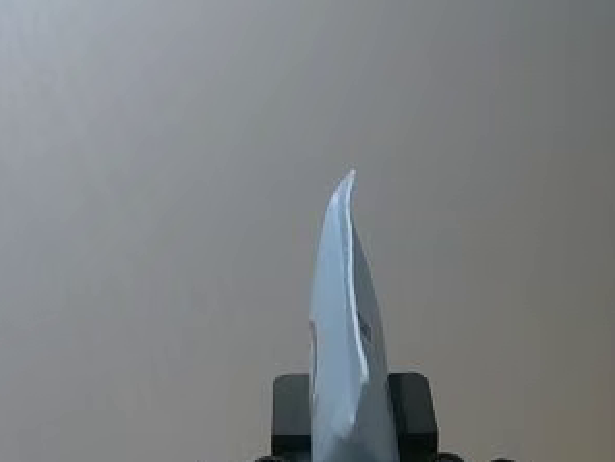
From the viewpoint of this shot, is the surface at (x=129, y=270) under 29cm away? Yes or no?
no
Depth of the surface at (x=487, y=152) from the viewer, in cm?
49.0cm
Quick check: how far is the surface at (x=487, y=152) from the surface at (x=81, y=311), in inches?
9.9in
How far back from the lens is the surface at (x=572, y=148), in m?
0.510m
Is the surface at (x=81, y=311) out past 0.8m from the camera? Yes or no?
no
